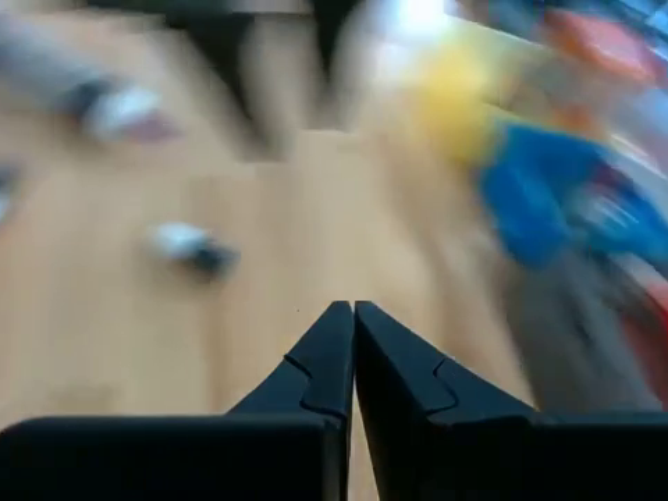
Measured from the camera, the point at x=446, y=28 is 42.0 cm away.
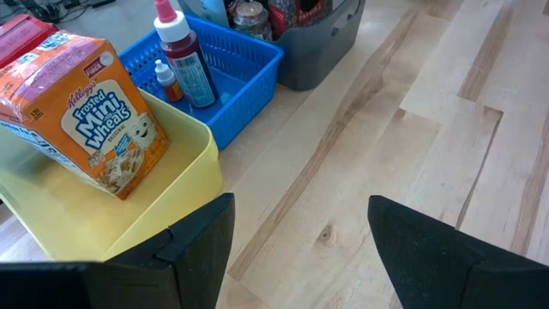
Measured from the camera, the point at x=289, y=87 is 31.3 cm away.
